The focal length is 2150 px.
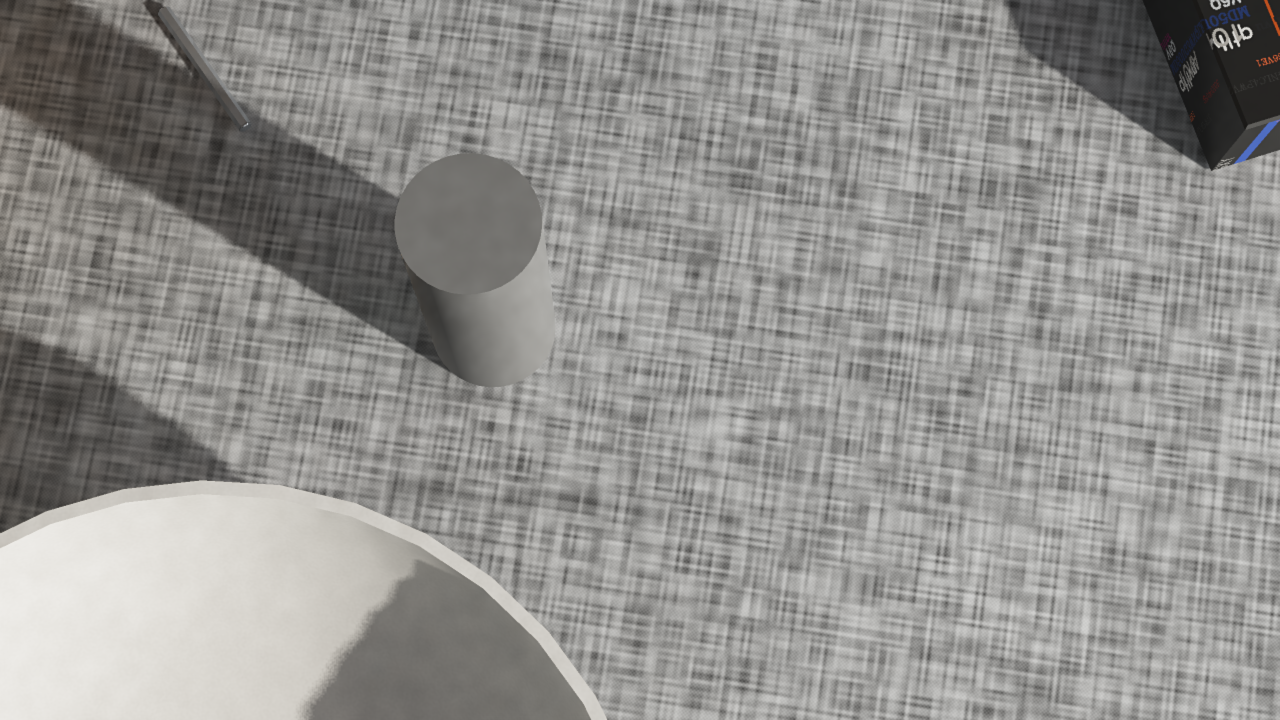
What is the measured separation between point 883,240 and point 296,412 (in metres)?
0.151

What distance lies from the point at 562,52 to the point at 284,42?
2.78 inches

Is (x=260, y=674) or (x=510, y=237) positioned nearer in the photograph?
(x=510, y=237)

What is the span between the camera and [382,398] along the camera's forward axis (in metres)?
0.525

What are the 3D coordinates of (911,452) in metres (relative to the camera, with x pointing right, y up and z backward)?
(0.066, -0.022, -0.523)

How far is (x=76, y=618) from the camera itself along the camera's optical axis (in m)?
0.489

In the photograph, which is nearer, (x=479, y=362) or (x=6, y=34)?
(x=479, y=362)

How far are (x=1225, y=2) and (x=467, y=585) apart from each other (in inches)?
8.99

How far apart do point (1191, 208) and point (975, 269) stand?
0.057 metres

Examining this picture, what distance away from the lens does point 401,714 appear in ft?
1.631

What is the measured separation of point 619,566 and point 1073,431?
0.378ft

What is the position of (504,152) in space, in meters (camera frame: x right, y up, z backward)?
(-0.034, 0.052, -0.540)

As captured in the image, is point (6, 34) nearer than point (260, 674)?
No

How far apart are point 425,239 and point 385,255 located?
9.1 centimetres

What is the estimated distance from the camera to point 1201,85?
528 millimetres

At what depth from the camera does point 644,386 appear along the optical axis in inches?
20.73

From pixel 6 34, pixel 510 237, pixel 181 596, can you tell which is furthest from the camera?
pixel 6 34

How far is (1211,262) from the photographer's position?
53.5 centimetres

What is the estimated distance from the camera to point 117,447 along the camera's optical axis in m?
0.522

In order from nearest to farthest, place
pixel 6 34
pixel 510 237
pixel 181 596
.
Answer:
pixel 510 237 → pixel 181 596 → pixel 6 34

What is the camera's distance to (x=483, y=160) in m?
0.449

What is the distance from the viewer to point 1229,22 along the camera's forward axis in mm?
515

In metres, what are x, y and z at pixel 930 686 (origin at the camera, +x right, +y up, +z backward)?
(0.069, -0.077, -0.510)
